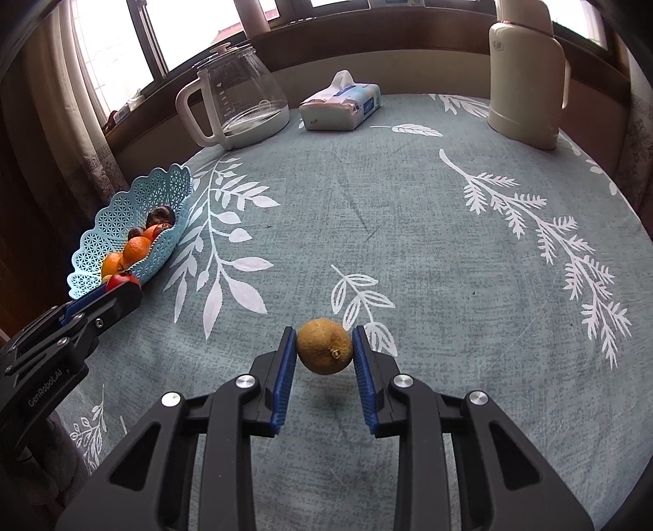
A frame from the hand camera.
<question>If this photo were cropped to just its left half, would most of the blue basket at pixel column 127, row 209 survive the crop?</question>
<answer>yes</answer>
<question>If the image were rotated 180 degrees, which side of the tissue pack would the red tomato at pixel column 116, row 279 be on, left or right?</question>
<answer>right</answer>
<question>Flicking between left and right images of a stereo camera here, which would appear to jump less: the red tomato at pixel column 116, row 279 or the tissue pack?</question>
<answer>the tissue pack</answer>
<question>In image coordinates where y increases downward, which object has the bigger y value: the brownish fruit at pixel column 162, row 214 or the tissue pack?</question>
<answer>the brownish fruit</answer>
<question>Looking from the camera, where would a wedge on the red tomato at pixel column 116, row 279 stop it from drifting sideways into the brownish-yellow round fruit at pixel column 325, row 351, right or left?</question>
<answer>right</answer>
